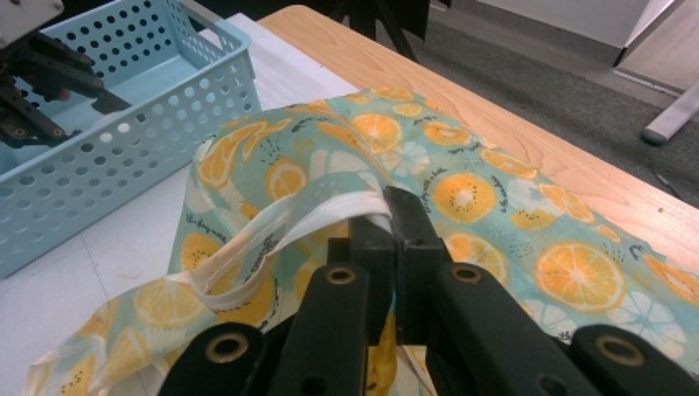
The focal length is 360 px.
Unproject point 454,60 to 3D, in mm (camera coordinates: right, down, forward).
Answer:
(427, -556, 1449)

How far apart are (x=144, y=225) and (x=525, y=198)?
1.062 ft

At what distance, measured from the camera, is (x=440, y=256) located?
0.077 metres

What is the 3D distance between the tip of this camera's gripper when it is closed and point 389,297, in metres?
0.036

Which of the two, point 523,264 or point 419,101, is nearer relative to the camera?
point 523,264

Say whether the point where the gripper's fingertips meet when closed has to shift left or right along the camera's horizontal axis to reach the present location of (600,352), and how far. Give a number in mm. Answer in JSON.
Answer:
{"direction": "right", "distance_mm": 29}

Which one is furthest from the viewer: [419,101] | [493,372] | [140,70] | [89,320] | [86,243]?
[140,70]

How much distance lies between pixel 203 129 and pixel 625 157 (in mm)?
1243

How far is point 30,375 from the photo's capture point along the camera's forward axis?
0.773ft

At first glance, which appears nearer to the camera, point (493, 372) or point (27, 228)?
point (493, 372)

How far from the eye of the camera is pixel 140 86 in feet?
1.422

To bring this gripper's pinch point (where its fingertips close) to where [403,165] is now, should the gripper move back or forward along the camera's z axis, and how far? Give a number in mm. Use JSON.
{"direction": "forward", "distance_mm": 210}

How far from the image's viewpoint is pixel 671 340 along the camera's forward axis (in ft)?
0.727

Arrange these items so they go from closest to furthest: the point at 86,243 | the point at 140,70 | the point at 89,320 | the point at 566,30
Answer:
the point at 89,320, the point at 86,243, the point at 140,70, the point at 566,30

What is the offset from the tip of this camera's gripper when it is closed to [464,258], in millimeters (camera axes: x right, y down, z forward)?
(77, 39, 154)

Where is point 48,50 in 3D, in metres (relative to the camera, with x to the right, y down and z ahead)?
(-0.244, -0.120, 0.290)

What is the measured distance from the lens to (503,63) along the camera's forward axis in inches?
55.25

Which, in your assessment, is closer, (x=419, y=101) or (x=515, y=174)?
(x=515, y=174)

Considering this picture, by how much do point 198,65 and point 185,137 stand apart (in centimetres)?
16.0

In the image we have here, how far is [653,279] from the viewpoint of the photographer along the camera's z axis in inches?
9.54

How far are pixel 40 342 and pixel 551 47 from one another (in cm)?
171.4

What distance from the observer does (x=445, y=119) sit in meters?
0.369

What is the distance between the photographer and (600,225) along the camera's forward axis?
10.99 inches

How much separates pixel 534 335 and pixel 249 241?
0.370 ft

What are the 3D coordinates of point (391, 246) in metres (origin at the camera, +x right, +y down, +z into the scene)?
(0.010, 0.011, 0.080)

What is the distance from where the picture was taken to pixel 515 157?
0.338 metres

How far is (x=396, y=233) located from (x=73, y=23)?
0.467m
